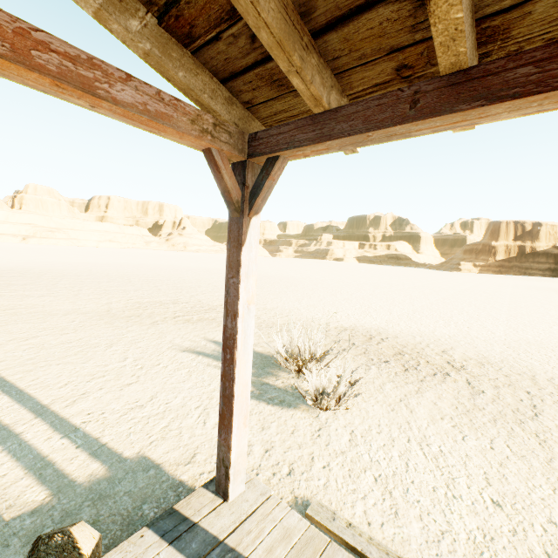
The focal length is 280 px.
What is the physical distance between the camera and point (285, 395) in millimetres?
4770

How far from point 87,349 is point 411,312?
500 inches

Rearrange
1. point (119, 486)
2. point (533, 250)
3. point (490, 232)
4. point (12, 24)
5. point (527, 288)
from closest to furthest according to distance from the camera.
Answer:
point (12, 24) < point (119, 486) < point (527, 288) < point (533, 250) < point (490, 232)

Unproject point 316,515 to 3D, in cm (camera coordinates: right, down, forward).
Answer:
(34, 216, 254)

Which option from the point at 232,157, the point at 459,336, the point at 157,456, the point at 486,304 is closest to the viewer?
the point at 232,157

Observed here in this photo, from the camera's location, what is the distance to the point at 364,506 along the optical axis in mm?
2732

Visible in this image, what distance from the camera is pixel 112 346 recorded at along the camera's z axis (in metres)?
6.45

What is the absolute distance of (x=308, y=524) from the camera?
6.79 ft

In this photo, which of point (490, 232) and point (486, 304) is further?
point (490, 232)

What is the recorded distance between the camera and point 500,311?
50.4ft

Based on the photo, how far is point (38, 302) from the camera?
1031cm

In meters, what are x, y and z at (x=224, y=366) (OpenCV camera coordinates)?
(-0.43, 0.69, 2.20)

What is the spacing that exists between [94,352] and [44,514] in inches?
161

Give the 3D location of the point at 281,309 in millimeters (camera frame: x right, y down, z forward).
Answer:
(94, 1298, 12039)

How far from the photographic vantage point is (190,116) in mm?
1625

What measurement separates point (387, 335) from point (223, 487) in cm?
785

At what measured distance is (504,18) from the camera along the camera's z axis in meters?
1.10

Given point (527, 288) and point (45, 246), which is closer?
point (527, 288)

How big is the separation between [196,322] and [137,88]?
324 inches

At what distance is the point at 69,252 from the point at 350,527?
58.8 meters

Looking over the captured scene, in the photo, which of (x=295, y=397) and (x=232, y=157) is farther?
(x=295, y=397)

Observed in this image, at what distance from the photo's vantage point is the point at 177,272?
995 inches

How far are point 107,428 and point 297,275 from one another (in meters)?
27.4
